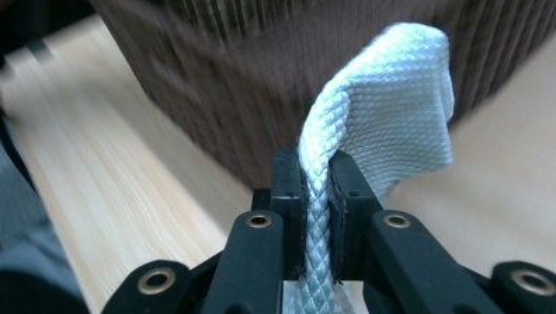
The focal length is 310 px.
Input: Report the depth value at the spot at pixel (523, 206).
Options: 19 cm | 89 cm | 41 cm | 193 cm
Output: 19 cm
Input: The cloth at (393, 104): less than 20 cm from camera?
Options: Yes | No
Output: Yes
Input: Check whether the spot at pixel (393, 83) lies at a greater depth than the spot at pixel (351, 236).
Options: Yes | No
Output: Yes
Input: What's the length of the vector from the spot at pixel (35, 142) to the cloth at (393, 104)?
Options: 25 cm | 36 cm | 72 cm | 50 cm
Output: 36 cm
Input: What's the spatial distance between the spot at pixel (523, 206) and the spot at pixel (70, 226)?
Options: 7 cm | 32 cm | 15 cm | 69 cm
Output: 32 cm
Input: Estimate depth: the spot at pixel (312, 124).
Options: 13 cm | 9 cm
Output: 9 cm
